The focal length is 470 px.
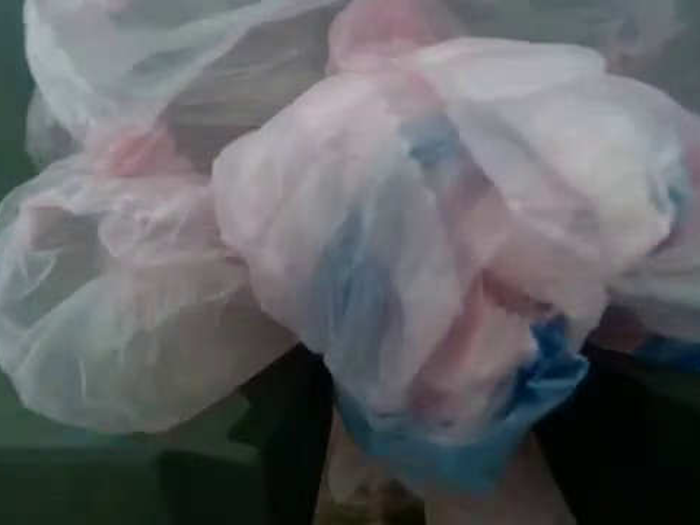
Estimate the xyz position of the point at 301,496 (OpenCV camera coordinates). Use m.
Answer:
(-0.008, 0.038, 0.078)

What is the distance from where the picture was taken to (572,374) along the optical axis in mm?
67

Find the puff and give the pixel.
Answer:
[454, 292]

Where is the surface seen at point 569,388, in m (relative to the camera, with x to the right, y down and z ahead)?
(0.032, 0.018, 0.066)

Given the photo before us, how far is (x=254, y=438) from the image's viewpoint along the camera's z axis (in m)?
0.061

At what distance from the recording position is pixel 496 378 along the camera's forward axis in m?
0.068

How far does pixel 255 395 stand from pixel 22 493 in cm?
3.7

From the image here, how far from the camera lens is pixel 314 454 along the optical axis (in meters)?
0.085

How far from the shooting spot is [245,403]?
0.070 metres

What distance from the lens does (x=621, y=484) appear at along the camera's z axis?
6.0 cm

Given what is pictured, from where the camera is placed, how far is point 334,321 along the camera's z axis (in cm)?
7.4

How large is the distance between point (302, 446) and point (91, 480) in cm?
4.4

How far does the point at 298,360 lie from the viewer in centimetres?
8.5
